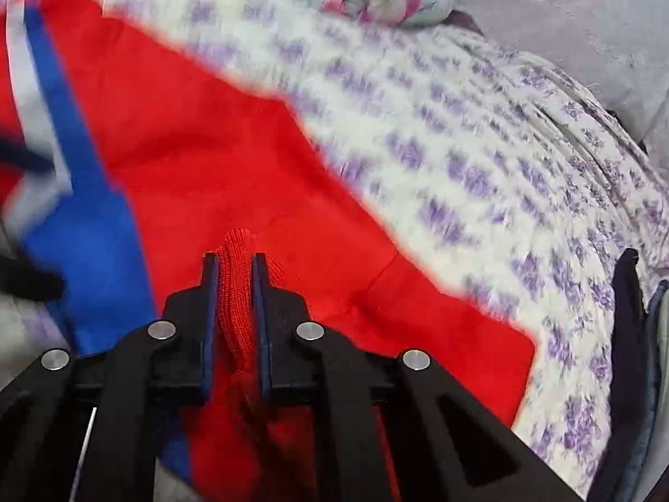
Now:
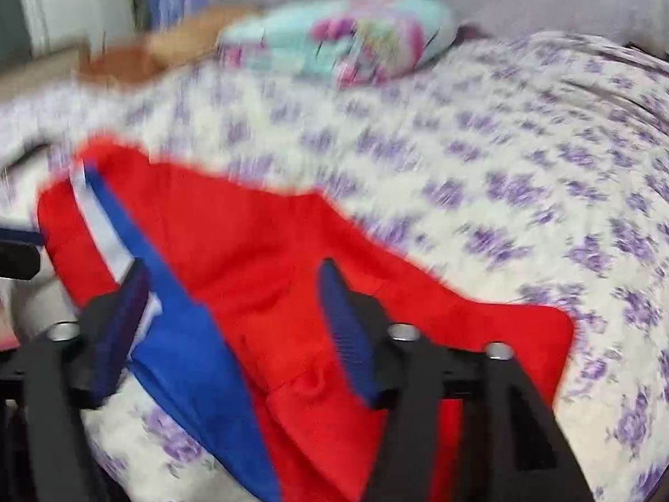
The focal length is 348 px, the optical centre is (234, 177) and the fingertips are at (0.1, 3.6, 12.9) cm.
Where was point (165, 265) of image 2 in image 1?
[87, 128]
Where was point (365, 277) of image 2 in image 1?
[315, 207]
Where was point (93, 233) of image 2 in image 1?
[13, 75]
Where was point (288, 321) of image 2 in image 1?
[218, 230]
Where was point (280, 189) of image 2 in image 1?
[239, 83]
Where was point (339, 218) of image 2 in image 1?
[298, 137]
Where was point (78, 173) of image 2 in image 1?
[16, 10]
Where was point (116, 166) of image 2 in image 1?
[61, 9]
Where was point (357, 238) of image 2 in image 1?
[313, 162]
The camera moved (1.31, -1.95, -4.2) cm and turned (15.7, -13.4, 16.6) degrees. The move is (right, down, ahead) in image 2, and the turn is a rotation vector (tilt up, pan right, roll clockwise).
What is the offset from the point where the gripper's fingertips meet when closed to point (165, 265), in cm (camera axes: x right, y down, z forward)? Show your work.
Same point in image 1: (87, 128)
Lens distortion: too large to triangulate
Depth by eye ≈ 24.8 cm
Right of the camera ≈ -5.1 cm
Down from the camera ≈ 6.5 cm
Offset = (right, down, depth) - fingertips = (-5.1, 6.5, 24.8) - (0.1, 3.6, 12.9) = (-5.2, 2.9, 11.9) cm
Between the fingers? no
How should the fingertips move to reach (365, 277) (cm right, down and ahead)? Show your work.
Same point in image 1: (315, 207)
Lens distortion: too large to triangulate
Depth by eye ≈ 21.3 cm
Right of the camera ≈ 8.7 cm
Down from the camera ≈ 6.6 cm
Offset = (right, down, depth) - fingertips = (8.7, 6.6, 21.3) - (0.1, 3.6, 12.9) = (8.6, 3.0, 8.4) cm
Between the fingers? no
